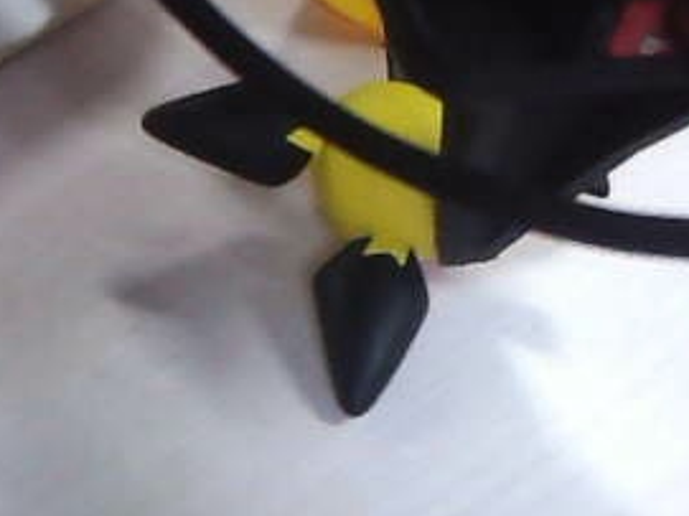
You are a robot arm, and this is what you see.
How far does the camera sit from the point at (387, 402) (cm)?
19.6cm
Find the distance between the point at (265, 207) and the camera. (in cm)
22.4cm
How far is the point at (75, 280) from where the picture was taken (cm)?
20.9cm
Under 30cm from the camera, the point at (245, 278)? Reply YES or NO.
YES
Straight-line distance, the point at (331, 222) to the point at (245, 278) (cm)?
2.0cm
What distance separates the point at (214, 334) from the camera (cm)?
20.3cm
